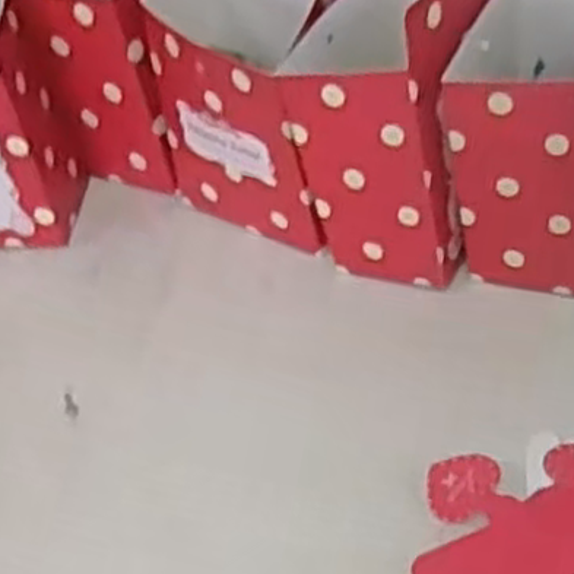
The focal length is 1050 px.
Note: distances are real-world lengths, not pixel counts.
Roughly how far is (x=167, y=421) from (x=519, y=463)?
0.17m

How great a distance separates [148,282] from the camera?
1.887 feet

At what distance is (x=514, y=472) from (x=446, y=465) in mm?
30

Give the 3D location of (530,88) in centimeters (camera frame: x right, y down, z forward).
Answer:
(10.5, -8.5, 45.4)

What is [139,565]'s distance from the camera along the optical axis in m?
0.46

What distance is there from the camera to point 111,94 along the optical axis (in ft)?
1.93

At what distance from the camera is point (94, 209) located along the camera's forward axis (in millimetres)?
634

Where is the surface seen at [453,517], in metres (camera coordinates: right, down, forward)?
(0.070, 0.098, 0.435)

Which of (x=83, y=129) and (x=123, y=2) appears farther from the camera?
(x=83, y=129)

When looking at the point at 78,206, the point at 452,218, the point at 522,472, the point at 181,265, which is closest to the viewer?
the point at 522,472

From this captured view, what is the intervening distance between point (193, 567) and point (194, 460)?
58 mm

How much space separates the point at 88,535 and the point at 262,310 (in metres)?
0.15

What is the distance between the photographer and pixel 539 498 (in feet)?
1.42

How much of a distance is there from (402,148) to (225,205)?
0.13 m

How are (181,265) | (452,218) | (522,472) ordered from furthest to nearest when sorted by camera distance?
(181,265)
(452,218)
(522,472)

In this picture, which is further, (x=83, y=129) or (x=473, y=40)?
(x=83, y=129)

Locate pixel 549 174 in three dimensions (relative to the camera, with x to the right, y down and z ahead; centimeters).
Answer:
(11.8, -5.1, 47.0)

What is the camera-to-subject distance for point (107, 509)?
1.585ft

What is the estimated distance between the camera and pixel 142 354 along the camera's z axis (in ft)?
1.79

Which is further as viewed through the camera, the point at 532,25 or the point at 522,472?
the point at 532,25

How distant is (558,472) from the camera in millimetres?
442

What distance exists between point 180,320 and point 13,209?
114mm

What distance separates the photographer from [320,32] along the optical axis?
51.4cm
